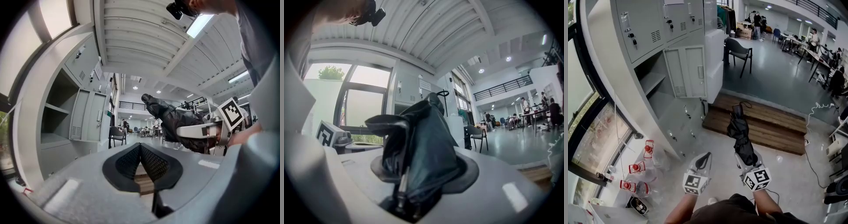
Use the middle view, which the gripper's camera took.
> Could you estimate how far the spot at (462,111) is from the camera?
228.3 centimeters
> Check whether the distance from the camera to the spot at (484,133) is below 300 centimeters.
Yes
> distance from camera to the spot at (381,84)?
125.1 centimeters
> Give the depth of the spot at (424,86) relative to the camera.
96.3 centimeters
